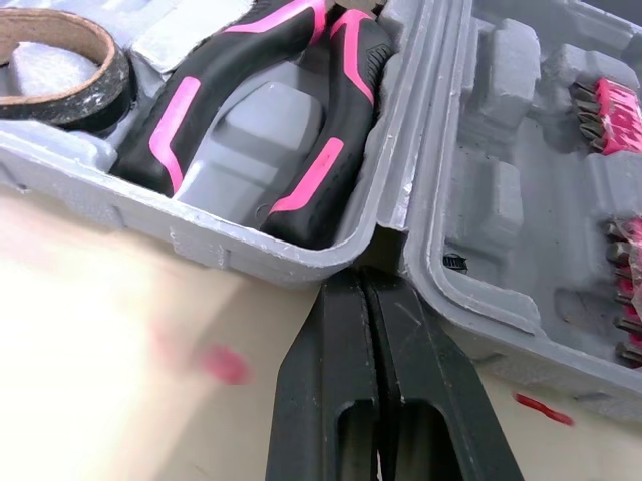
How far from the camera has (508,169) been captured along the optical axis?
12.4 cm

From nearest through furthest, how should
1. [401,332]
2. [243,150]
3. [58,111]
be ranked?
[401,332] → [58,111] → [243,150]

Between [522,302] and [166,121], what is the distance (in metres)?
0.089

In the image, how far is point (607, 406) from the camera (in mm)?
91

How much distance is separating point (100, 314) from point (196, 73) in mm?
63

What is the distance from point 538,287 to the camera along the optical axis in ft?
0.361

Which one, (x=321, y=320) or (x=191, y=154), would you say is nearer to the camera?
(x=321, y=320)

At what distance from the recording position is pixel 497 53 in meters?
0.153

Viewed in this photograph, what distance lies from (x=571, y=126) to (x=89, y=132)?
0.529 ft

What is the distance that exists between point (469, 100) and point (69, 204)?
131 millimetres

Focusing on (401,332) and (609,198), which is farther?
(609,198)

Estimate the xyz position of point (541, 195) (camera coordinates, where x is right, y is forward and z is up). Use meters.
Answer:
(0.071, 0.130, 0.014)

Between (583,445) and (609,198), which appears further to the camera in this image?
(609,198)

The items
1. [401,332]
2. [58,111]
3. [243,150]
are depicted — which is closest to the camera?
[401,332]

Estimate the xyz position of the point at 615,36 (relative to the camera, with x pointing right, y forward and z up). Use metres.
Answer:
(0.141, 0.193, 0.098)

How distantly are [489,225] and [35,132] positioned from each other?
0.365ft

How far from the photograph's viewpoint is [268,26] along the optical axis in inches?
4.71

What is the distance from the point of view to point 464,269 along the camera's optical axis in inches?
4.25

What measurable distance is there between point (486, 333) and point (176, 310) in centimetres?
6.7

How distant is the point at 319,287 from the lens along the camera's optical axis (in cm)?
9.3

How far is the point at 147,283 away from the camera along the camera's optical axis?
0.093 meters

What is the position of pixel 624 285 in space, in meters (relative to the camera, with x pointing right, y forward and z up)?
(0.082, 0.108, -0.013)

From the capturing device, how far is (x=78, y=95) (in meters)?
0.091
